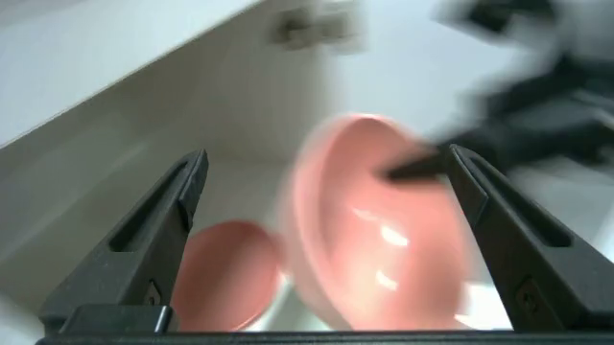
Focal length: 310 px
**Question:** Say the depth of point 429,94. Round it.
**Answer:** 41 cm.

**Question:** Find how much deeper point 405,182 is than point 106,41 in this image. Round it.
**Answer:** 11 cm.

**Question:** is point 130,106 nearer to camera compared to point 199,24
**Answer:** Nope.

